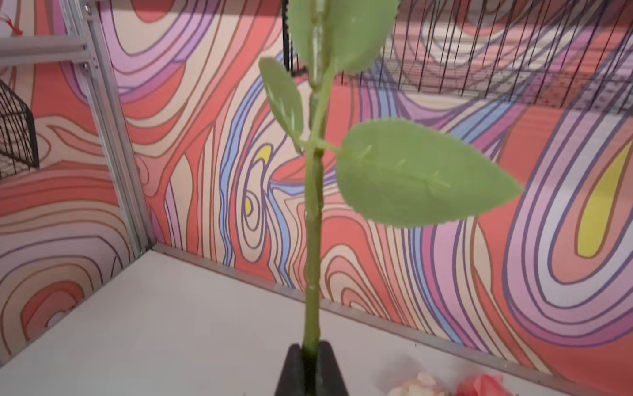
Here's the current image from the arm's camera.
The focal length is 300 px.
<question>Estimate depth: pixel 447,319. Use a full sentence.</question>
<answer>The distance between the lens and pixel 447,319 is 0.484 m.</answer>
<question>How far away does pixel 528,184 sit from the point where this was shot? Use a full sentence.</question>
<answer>Seen from the camera, pixel 528,184 lies at a depth of 0.371 m.</answer>
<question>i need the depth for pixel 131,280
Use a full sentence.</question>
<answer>From where the picture was taken, pixel 131,280 is about 0.551 m away.</answer>
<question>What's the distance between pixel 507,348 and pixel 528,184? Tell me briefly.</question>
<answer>Straight-line distance, pixel 507,348 to pixel 528,184: 0.250 m.</answer>
